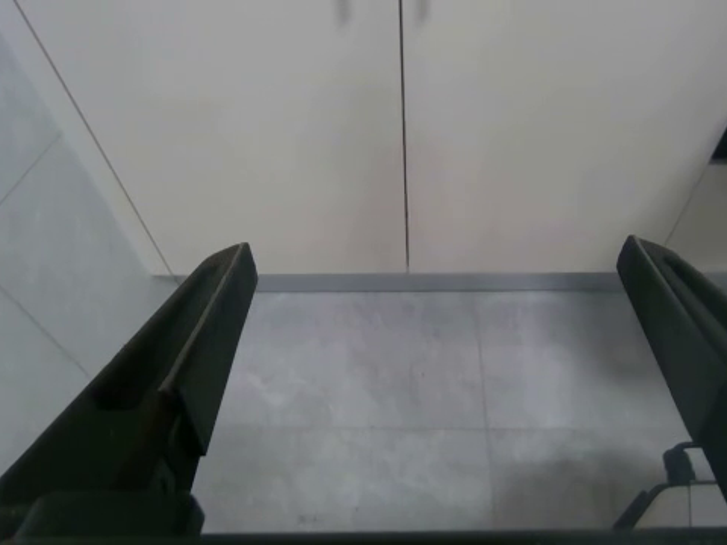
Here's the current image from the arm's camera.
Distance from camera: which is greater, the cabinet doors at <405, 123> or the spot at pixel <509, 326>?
the spot at pixel <509, 326>
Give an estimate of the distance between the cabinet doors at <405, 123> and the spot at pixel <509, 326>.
~469mm
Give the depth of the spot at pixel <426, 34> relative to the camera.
~547mm
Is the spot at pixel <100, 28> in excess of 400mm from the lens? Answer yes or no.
yes
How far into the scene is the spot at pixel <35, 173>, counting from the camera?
~641mm
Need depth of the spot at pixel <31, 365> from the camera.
~633mm
